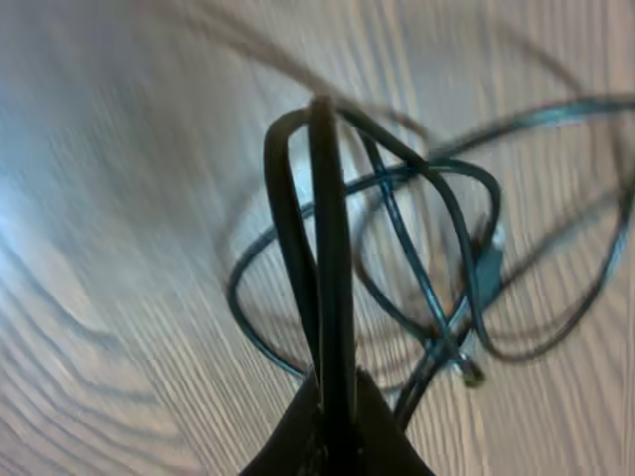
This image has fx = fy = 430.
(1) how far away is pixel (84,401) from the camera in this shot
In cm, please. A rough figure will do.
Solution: 20 cm
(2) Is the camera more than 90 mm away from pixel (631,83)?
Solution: Yes
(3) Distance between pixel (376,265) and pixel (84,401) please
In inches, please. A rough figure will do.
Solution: 6 in
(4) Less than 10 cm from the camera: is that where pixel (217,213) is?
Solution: No
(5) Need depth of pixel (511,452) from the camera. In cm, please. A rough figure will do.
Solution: 30 cm
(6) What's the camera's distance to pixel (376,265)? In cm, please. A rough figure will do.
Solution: 21 cm
